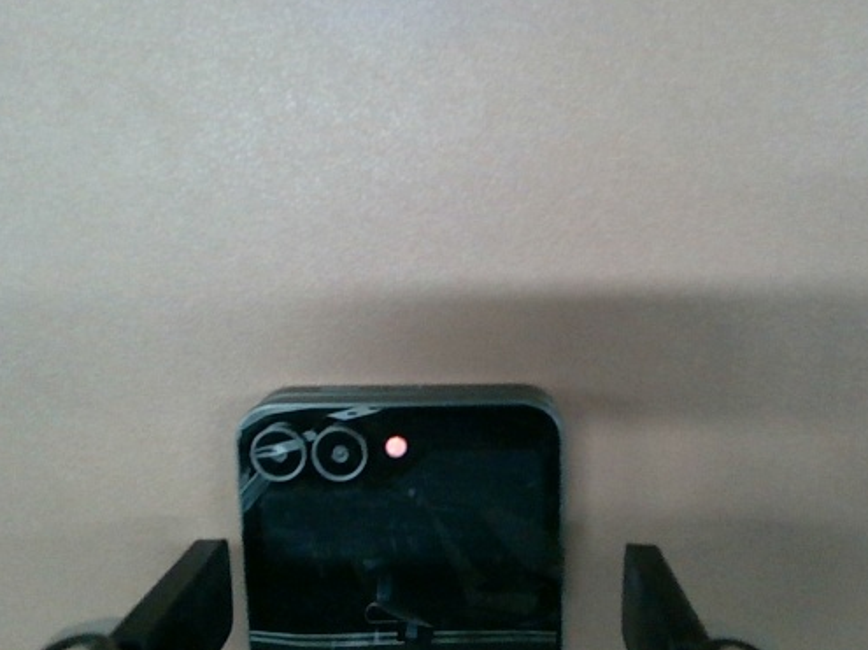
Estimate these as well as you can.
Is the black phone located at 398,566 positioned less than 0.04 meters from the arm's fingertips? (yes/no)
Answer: Yes.
